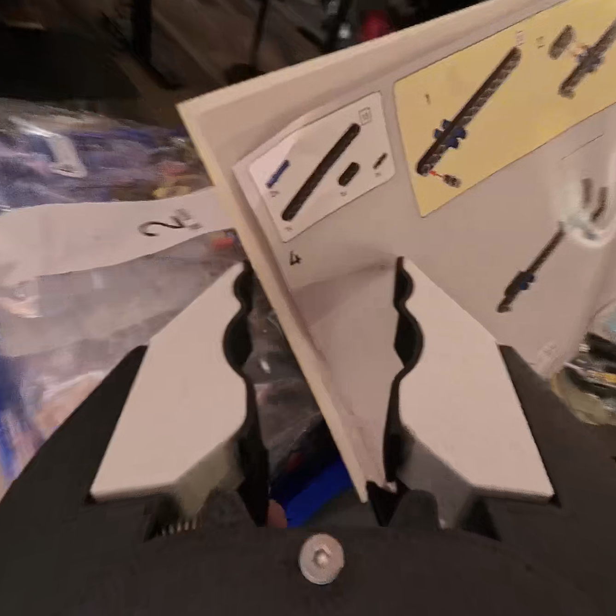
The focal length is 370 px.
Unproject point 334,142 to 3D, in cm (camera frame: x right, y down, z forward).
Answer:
(0.9, -5.7, 12.4)

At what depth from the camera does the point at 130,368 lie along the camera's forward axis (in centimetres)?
8.7

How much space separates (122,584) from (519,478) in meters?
0.061

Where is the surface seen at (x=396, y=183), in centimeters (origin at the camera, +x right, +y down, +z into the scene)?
(3.5, -4.8, 14.1)

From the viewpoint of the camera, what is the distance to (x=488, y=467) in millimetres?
63

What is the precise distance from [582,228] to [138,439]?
23.6cm

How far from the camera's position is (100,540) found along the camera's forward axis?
5.7 centimetres

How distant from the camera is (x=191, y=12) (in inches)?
83.32

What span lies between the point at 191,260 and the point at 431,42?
139 mm

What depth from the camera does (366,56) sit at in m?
0.121

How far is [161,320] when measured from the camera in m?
0.169

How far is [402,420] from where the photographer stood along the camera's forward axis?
7.2 centimetres

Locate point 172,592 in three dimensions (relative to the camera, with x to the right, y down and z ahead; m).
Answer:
(-0.017, 0.035, 0.047)

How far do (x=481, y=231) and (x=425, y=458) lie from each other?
0.134m

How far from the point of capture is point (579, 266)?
0.683ft

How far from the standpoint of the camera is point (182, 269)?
0.607ft

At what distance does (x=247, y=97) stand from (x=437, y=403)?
9.9cm

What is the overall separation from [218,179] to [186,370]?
0.201 feet
